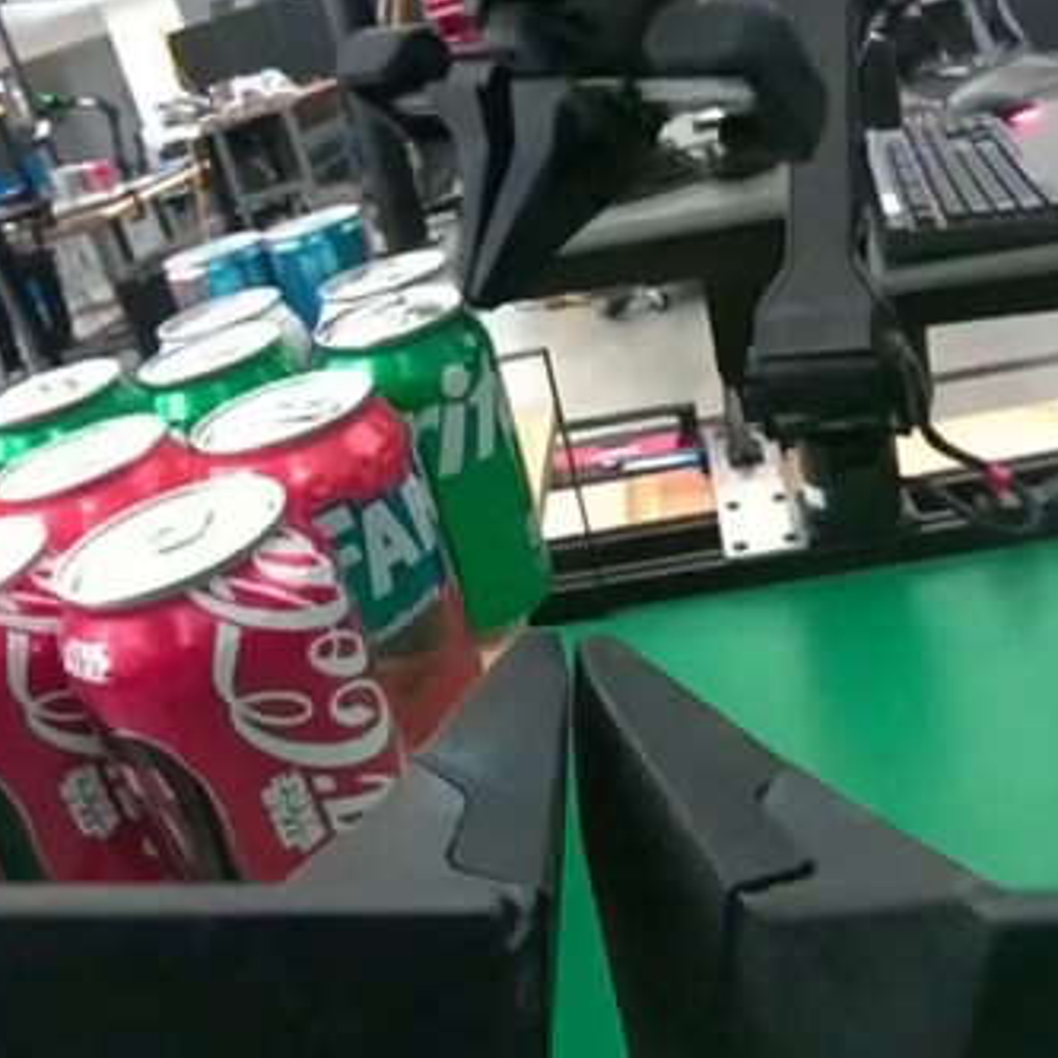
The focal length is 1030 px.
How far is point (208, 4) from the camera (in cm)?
494.3
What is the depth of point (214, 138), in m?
4.769
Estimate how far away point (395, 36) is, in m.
0.384
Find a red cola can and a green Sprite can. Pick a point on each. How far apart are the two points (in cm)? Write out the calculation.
Red cola can: pixel (214, 643), depth ≈ 20.8 cm
Green Sprite can: pixel (405, 338), depth ≈ 33.1 cm
Offset across the image ≈ 8.6 cm
Depth offset = 33.1 - 20.8 = 12.3 cm
Straight-line distance = sqrt(offset across the image^2 + depth offset^2) = sqrt(8.6^2 + 12.3^2) = 15.0 cm
